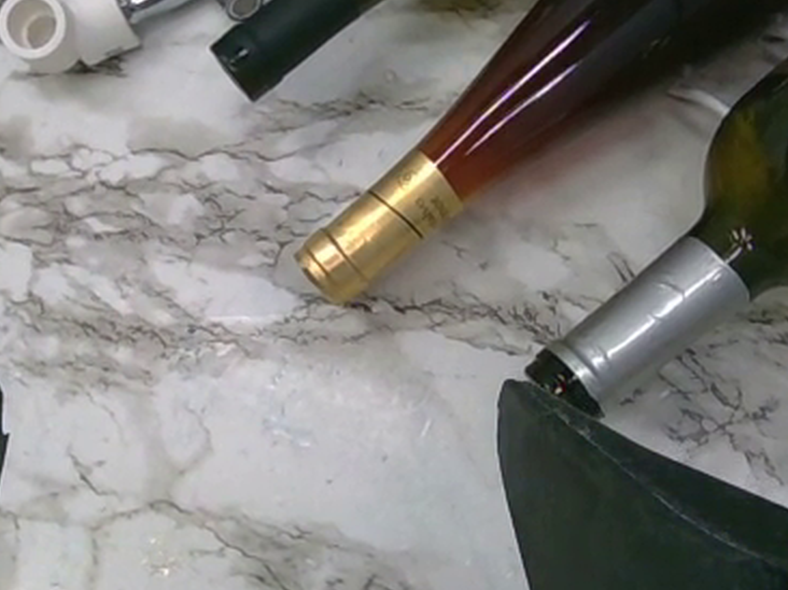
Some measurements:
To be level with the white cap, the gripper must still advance 28.1 cm.
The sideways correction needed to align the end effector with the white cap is 10.2 cm left.
